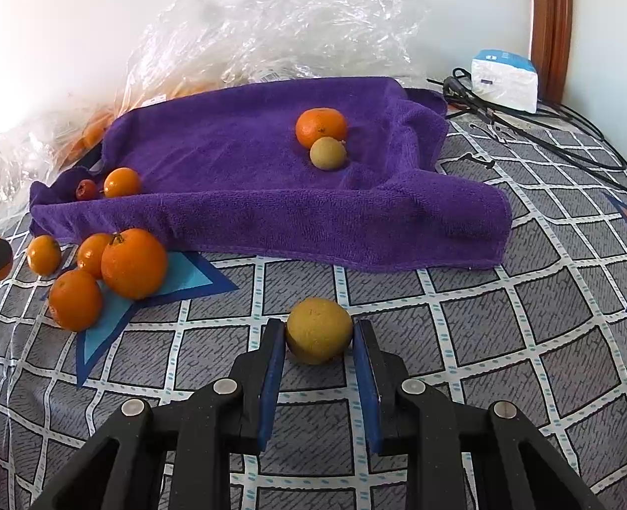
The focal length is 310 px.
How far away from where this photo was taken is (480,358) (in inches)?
4.47

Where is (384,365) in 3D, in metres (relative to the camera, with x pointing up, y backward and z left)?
(-0.033, -0.086, -0.021)

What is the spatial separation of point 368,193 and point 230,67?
13.64 inches

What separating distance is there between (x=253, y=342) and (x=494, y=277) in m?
0.124

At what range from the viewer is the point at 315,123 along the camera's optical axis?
0.217m

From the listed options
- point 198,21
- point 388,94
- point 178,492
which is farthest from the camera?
point 198,21

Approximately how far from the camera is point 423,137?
0.189 m

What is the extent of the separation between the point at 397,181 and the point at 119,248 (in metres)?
0.151

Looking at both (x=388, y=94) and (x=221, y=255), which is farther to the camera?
(x=388, y=94)

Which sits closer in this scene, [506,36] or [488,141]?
[488,141]

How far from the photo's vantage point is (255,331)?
14.0 cm

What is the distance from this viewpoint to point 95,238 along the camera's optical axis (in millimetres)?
166

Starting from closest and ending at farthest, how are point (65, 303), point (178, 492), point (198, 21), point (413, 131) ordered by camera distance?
point (178, 492) < point (65, 303) < point (413, 131) < point (198, 21)

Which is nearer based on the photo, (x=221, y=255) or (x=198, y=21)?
(x=221, y=255)

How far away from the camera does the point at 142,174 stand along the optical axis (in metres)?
0.256

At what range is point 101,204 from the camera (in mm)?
174

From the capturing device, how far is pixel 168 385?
4.86 inches

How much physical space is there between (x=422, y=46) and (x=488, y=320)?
1.474 feet

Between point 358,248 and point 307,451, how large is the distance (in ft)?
0.317

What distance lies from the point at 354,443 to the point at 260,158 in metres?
0.213

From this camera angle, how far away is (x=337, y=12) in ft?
0.952

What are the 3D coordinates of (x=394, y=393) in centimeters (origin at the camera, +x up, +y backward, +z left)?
(-3.7, -7.5, -2.2)

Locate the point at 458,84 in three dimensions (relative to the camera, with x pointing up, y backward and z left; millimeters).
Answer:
(201, -292, -170)
